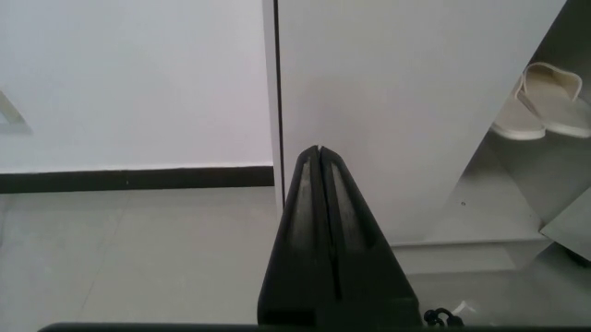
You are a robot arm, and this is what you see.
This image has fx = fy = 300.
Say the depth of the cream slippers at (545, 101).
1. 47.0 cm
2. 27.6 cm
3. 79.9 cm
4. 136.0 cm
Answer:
1
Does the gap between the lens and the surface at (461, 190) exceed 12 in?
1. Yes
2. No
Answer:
1
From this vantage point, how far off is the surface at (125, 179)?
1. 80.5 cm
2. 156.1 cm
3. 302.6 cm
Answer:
1
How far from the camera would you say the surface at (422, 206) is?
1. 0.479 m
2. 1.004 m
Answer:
1
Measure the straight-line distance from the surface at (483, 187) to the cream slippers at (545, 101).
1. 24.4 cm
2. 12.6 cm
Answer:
1
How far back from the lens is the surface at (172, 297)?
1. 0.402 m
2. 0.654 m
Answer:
2
